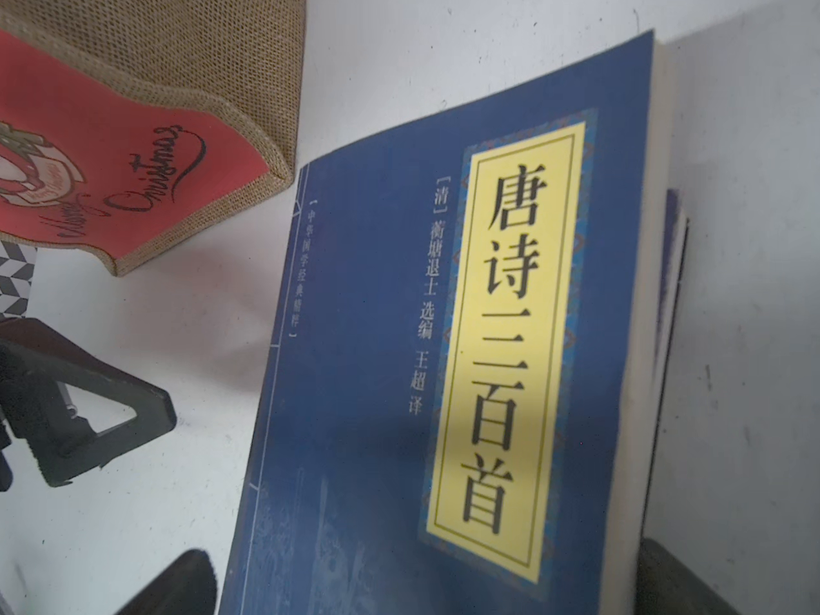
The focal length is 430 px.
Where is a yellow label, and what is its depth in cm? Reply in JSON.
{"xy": [509, 314], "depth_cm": 9.4}
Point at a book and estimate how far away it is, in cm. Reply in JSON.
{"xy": [432, 564], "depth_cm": 9.5}
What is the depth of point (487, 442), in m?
0.093
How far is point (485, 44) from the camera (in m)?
0.166
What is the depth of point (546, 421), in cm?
8.5
